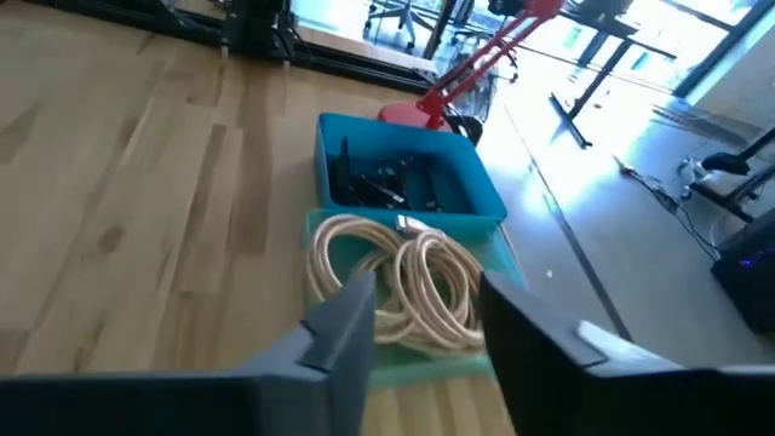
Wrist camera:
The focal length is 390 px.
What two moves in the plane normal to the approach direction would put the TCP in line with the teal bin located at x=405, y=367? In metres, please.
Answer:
0.002 metres to the left, 0.234 metres down
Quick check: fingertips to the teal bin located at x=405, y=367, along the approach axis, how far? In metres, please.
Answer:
0.232 metres
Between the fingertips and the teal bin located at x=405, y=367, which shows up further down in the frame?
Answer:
the teal bin located at x=405, y=367
